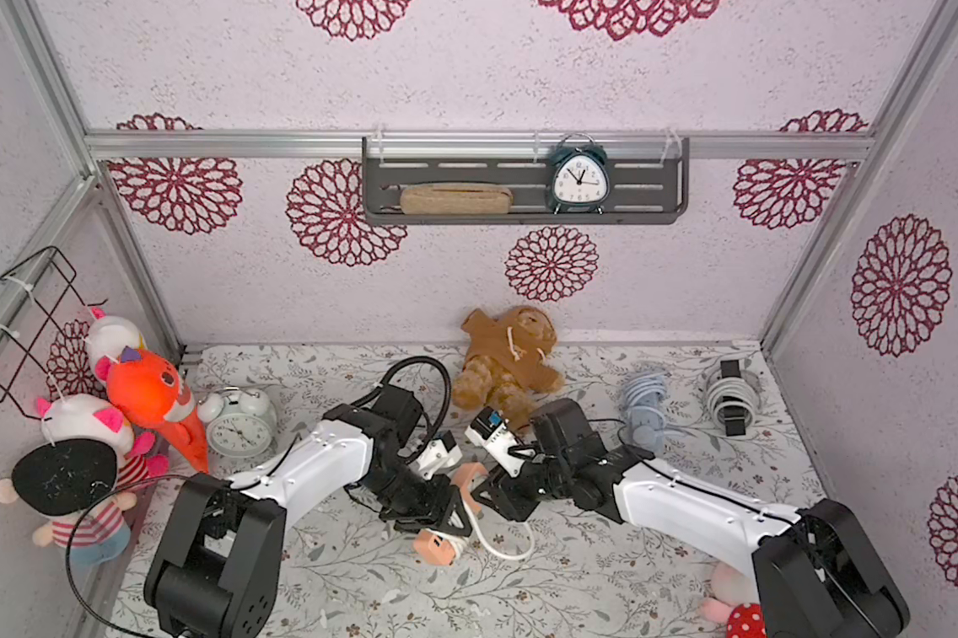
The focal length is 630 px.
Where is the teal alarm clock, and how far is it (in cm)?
(578, 179), 91.5 cm
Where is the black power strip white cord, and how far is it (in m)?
(733, 399), 1.062 m
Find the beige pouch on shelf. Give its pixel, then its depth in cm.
(416, 199), 90.2 cm
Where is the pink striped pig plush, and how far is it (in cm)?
(100, 420), 85.5 cm
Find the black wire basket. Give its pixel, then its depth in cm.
(15, 351), 76.9 cm
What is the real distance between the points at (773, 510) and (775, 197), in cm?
72.8
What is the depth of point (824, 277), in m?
1.115
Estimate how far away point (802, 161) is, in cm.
99.8
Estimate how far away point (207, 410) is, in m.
0.985
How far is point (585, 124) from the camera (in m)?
0.946
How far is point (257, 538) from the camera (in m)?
0.504
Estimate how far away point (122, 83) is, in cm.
89.0
